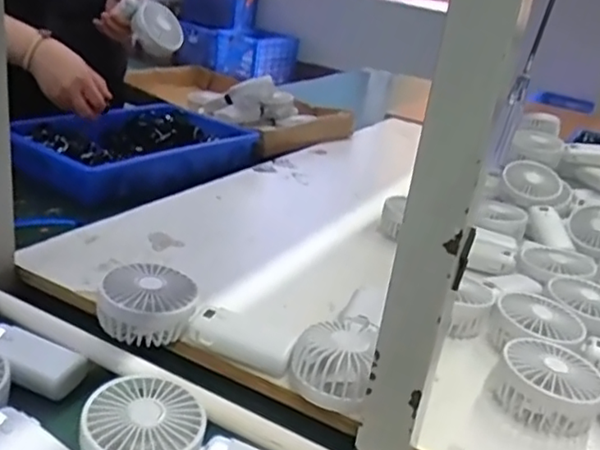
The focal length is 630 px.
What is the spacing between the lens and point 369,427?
452 millimetres

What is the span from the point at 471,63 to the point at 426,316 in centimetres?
45.3

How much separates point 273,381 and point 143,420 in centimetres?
12.1

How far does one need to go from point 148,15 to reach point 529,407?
82.1 cm

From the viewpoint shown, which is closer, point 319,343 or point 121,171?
point 319,343

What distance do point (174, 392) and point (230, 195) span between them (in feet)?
1.463

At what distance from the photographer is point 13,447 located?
17.29 inches

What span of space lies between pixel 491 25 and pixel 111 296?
452 mm

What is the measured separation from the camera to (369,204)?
94.9cm

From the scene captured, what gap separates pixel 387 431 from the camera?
1.467 feet

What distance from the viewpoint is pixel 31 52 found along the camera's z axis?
90.7 centimetres

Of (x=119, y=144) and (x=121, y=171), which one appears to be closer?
(x=121, y=171)

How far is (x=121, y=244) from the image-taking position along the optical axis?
0.717m

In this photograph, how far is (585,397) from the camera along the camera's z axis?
0.513 metres

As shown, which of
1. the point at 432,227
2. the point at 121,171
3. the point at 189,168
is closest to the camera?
the point at 432,227

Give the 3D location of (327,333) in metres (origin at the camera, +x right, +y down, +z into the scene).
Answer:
(0.023, 0.091, 0.529)

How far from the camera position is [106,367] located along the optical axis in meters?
0.542

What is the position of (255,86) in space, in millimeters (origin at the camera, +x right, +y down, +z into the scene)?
(-83, -260, 1179)

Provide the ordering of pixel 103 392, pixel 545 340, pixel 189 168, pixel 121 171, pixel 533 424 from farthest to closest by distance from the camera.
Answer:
pixel 189 168
pixel 121 171
pixel 545 340
pixel 533 424
pixel 103 392

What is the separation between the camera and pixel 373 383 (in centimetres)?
43.8

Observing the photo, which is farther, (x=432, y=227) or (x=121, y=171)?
(x=121, y=171)

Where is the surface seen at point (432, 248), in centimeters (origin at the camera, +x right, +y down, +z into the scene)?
(8.1, 1.4, 38.2)

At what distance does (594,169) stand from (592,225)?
194 millimetres
